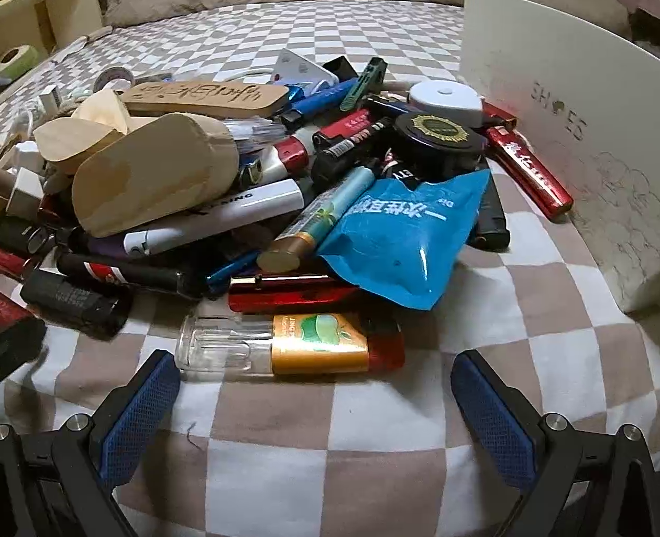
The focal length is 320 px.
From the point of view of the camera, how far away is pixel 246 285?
0.11 meters

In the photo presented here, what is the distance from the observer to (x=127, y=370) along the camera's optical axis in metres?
0.11

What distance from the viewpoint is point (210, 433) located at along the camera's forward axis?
95mm

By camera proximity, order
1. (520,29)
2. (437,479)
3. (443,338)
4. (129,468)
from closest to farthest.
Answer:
(129,468)
(437,479)
(443,338)
(520,29)

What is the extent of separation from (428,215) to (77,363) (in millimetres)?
155

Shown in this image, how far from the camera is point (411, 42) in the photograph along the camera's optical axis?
0.39 m

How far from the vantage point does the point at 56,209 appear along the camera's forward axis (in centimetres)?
13.8

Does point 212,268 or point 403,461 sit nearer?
point 403,461

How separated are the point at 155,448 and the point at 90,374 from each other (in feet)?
0.15

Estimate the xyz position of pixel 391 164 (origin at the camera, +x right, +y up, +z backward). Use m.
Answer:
(0.031, 0.053, -0.158)

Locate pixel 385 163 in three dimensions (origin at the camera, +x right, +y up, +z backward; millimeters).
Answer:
(29, 55, -162)

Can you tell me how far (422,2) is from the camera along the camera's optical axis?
687mm

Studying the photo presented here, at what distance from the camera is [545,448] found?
0.192 ft

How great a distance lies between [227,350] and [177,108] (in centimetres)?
17.7

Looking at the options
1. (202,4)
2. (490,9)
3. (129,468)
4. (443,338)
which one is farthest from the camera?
(202,4)

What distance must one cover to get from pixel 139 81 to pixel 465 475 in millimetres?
380

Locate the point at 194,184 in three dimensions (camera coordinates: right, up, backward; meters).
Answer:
(-0.049, 0.030, -0.108)

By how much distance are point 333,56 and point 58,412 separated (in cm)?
42.2

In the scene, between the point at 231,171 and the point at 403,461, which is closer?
the point at 403,461

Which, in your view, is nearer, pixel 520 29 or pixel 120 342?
pixel 120 342

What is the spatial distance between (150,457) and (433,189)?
0.15 m

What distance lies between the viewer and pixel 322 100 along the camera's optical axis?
19.4cm

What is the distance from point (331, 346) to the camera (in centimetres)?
10.5
